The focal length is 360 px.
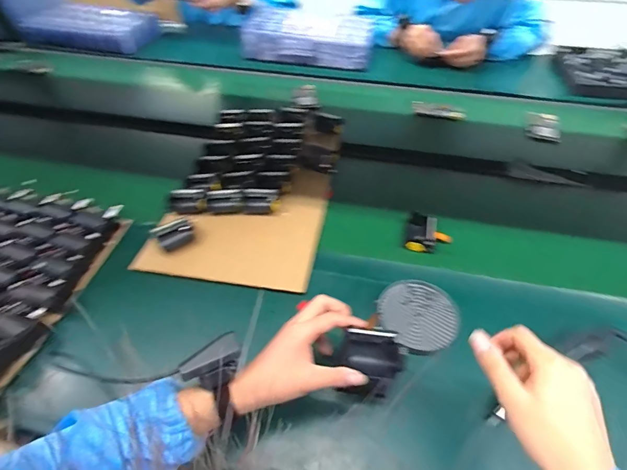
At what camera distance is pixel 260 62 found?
117.3 cm

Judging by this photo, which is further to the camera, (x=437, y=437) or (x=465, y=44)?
(x=465, y=44)

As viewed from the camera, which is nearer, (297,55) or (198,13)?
(297,55)

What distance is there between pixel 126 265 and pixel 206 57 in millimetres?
1483

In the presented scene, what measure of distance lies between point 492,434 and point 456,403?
0.05 meters

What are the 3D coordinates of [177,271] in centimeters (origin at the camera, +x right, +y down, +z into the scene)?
(-24.1, 6.5, 64.0)

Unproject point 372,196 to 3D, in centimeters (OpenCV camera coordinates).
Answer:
(15.7, -10.3, 95.8)

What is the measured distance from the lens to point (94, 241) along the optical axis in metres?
0.67

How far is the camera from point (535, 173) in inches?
32.32

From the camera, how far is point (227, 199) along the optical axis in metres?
0.72

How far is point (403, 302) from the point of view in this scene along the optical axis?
0.57 meters

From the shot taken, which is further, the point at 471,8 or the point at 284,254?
the point at 471,8

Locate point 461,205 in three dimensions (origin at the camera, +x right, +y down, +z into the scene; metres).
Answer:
(0.392, -0.078, 0.956)

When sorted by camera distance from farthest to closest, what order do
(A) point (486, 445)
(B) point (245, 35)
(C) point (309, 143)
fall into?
(B) point (245, 35) > (C) point (309, 143) > (A) point (486, 445)

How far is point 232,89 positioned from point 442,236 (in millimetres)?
1238

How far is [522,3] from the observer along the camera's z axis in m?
1.17

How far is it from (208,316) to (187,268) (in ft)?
0.33

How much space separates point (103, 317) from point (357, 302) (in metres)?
0.42

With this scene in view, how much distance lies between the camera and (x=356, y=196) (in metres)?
0.95

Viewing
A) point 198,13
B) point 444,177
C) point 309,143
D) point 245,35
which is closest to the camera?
point 309,143

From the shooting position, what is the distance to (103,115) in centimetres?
127.2

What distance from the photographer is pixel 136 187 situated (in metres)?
1.04

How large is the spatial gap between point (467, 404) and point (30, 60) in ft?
5.44
